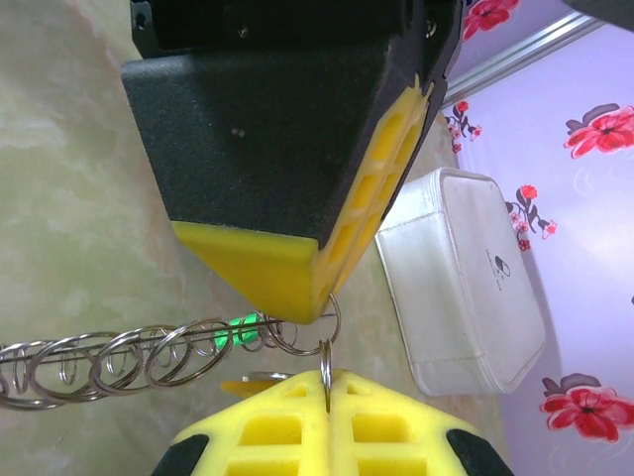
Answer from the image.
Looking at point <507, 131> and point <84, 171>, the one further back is point <507, 131>.
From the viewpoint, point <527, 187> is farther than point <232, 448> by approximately 61.0 centimetres.
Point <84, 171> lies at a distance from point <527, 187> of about 66.9 centimetres.
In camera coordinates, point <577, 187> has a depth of 61.6 centimetres.
